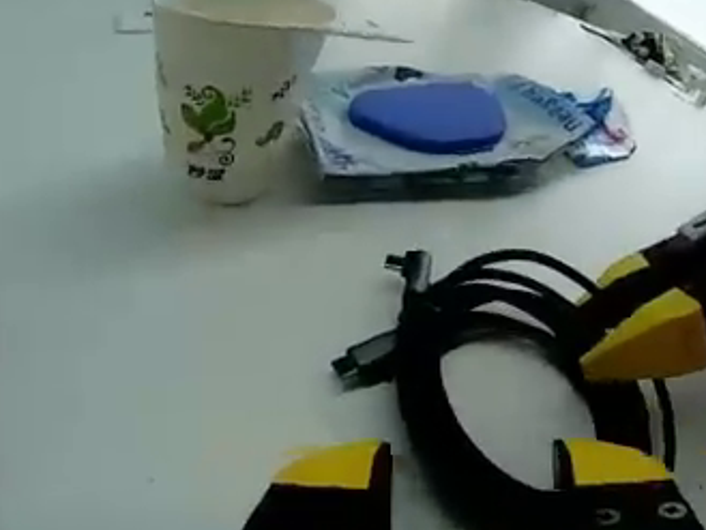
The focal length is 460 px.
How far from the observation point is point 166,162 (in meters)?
0.20

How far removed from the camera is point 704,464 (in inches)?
5.41

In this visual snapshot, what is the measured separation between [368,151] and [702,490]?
0.23m

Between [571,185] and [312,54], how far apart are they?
21.5cm

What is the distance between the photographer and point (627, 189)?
0.31 meters

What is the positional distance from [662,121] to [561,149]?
0.46 meters

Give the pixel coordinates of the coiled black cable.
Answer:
(503, 400)

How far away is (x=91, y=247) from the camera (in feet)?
0.51

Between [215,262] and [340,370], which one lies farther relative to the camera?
[215,262]

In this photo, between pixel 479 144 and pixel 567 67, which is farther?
pixel 567 67

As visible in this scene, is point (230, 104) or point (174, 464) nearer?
point (174, 464)

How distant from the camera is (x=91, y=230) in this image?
160 mm

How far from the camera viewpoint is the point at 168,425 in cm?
12.0

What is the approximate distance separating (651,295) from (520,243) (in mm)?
75

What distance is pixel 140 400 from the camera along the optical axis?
122mm

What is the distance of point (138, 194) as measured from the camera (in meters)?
0.18

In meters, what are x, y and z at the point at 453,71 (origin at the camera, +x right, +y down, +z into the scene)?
(0.087, -0.180, 0.386)

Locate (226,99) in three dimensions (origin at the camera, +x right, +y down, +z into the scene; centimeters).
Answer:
(-4.7, -5.6, 14.9)
